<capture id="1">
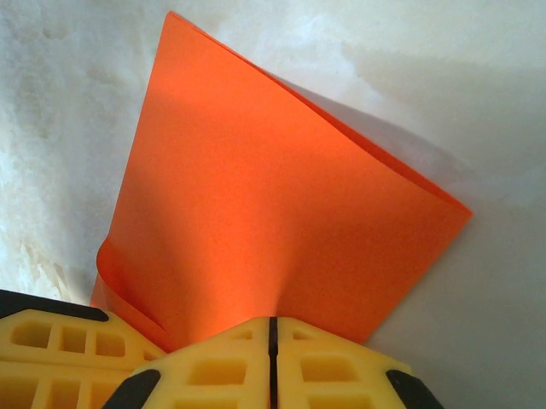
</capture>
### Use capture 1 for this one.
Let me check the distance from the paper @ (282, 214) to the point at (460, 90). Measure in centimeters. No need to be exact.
Between the paper @ (282, 214) and the point at (460, 90), the distance is 5 cm.

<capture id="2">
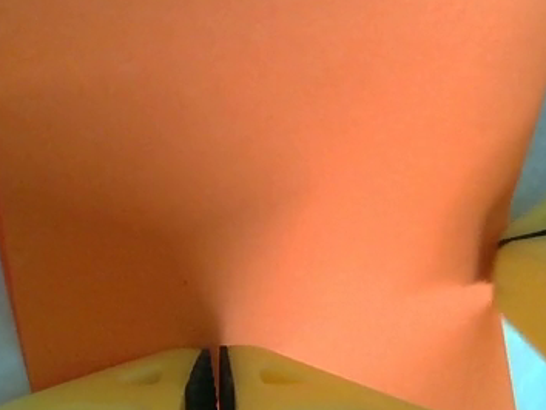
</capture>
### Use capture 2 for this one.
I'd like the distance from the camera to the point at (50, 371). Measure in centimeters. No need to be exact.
Along the camera's viewing axis, the point at (50, 371) is 8 cm out.

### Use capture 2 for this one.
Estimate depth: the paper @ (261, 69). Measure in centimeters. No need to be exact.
As far as I can tell, the paper @ (261, 69) is 9 cm from the camera.

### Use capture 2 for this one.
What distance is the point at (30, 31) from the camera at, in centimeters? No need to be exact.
The image puts the point at (30, 31) at a depth of 6 cm.

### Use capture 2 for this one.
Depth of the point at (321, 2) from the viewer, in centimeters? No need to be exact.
The camera sees the point at (321, 2) at a depth of 9 cm.

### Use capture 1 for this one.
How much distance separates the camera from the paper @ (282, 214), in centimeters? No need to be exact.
As far as I can tell, the paper @ (282, 214) is 9 cm from the camera.

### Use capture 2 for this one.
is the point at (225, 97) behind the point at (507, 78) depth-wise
No

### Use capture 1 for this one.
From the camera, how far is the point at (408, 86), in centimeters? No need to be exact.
The point at (408, 86) has a depth from the camera of 7 cm.

